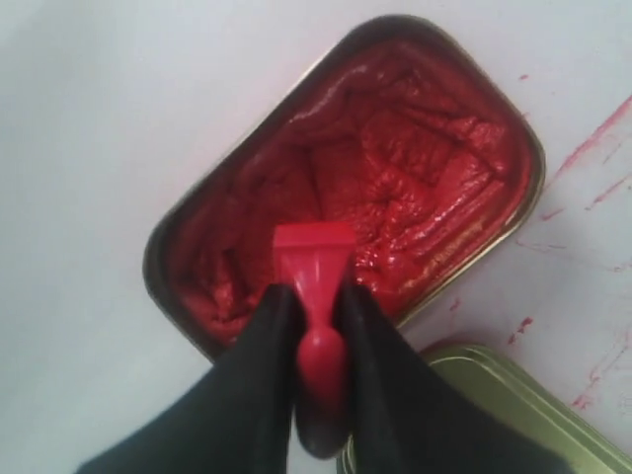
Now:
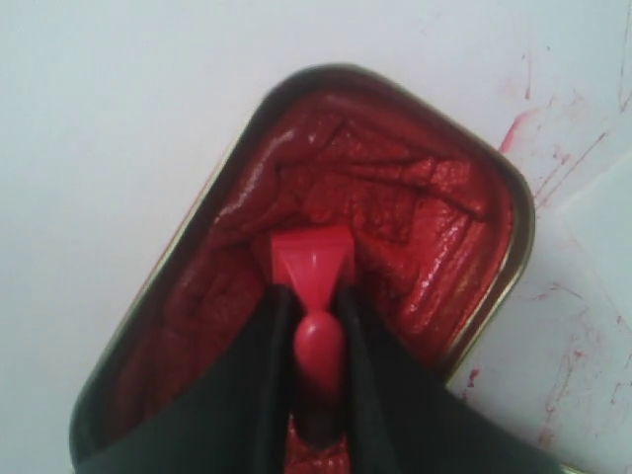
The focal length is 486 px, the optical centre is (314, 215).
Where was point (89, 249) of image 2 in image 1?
[226, 120]
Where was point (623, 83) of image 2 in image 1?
out of view
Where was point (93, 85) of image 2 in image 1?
out of view
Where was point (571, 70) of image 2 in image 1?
out of view
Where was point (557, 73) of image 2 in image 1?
out of view
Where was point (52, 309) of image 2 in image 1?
[188, 162]
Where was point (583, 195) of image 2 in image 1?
out of view
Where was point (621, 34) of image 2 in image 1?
out of view
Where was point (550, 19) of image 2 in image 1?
out of view
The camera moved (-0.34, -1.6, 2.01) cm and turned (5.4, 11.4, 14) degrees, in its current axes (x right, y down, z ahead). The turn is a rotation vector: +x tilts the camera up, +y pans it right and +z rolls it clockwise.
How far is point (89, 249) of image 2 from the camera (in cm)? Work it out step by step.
Match in image 1: (226, 120)
Lens distortion: small
Corrected for the turn = (226, 120) rotated by (-5.4, -11.4, -14) degrees = (107, 199)
Shift in y = 199 - 249 = -50 px
Pixels from centre = 199 - 215 = -16 px
Depth = (focal length * move down - pixels from centre * move ahead) / shift = (486 * (-1.6) - (-16) * 2.01) / (-50) = (-777.6 - (-32.16)) / (-50) = -745.44 / (-50) = 14.9 cm
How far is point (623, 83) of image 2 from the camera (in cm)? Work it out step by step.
Match in image 1: out of view, so can't triangulate
Depth ≈ 17.5 cm
